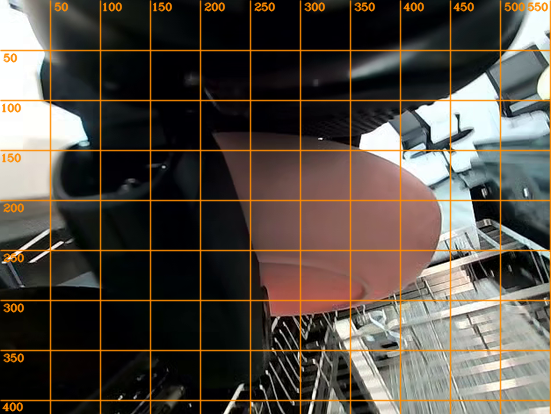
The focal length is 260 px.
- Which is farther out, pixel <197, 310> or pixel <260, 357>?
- Pixel <260, 357>
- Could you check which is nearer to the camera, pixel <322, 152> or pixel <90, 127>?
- Pixel <90, 127>
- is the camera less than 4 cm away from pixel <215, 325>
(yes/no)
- No
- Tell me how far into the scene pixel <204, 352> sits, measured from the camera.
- 6.9 cm
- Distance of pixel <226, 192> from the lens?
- 6.3 cm
